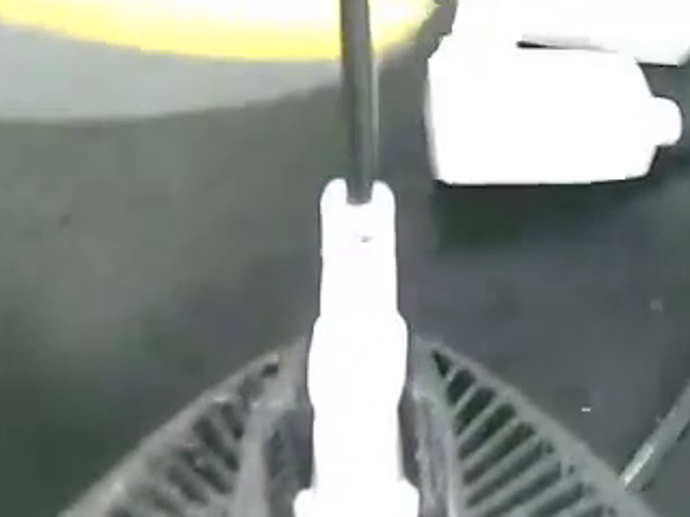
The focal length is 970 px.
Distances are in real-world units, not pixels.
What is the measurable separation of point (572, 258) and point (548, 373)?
2.7 centimetres

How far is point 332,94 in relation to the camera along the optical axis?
9.11 inches

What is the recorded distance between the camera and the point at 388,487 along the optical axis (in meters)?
0.119

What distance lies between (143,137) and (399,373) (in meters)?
0.131

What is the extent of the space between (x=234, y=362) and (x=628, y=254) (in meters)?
0.093

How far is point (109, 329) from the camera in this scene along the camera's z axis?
22.0 centimetres

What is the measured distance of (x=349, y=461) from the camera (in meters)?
0.118

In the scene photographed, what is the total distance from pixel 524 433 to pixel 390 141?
130 millimetres

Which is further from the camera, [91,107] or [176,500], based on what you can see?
[91,107]

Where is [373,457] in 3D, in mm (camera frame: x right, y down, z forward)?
(3, 24, 118)

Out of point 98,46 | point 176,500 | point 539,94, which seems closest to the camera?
point 176,500

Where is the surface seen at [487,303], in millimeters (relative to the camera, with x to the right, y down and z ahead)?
(32, 10, 219)

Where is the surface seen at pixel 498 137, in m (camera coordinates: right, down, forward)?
(0.034, -0.027, 0.212)

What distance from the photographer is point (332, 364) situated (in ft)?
0.380

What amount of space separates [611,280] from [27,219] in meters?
0.132

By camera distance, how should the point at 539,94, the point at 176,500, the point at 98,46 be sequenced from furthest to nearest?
the point at 539,94 → the point at 98,46 → the point at 176,500

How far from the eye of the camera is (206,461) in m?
0.105

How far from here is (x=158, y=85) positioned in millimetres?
131

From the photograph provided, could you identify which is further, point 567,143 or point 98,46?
point 567,143

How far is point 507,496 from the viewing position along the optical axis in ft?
0.327

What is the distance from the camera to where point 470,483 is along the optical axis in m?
0.103

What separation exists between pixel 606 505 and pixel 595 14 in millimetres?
156

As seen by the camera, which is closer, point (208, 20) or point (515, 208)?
point (208, 20)
